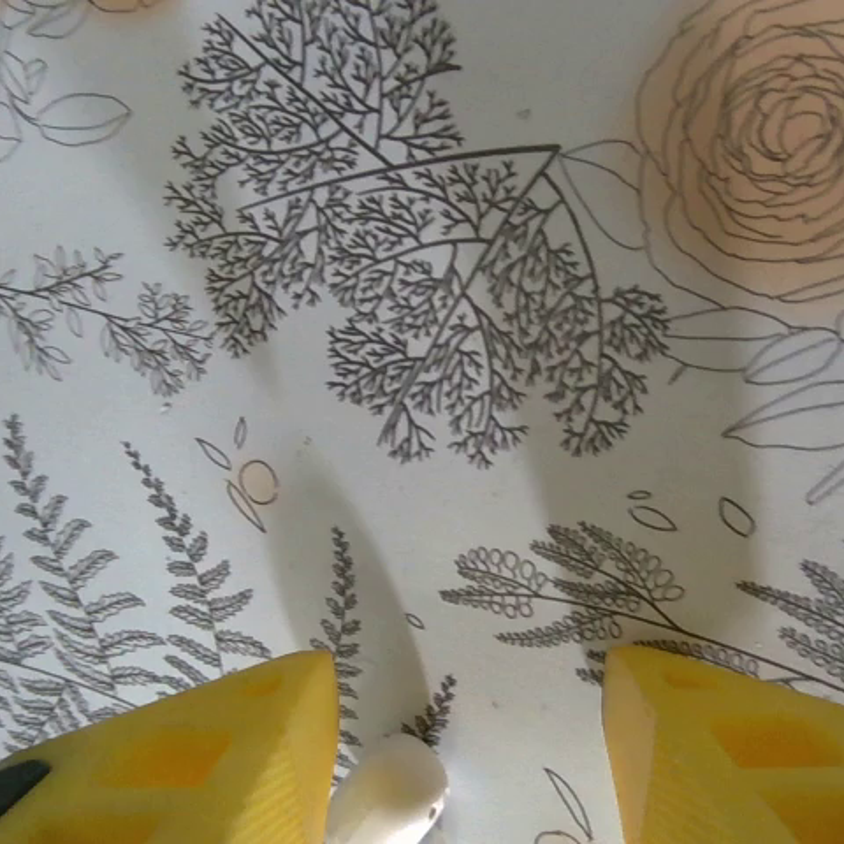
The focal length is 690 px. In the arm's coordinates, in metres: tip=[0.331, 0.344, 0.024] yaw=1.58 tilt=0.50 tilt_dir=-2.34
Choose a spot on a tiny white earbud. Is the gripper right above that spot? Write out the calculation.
Tiny white earbud: pixel (389, 800)
Going straight down, the gripper lands at: (491, 657)
Offset right in the picture: about -0.013 m
Offset up in the picture: about -0.022 m
Picture right, in the arm's axes = (cos(yaw), sin(yaw)) = (cos(1.58), sin(1.58)) = (-0.009, 1.000)
Picture up, in the arm's axes = (-sin(yaw), cos(yaw)) = (-1.000, -0.009)
Move = offset right * picture right + offset up * picture up = -0.013 * (-0.009, 1.000) + (-0.022) * (-1.000, -0.009) = (0.022, -0.013) m
New position = tip + move = (0.331, 0.344) + (0.022, -0.013) = (0.353, 0.331) m
Length of the move = sqrt(0.022^2 + (-0.013)^2) = 0.026 m
Lined up (within 0.02 m)? 0.026 >= 0.02, so no
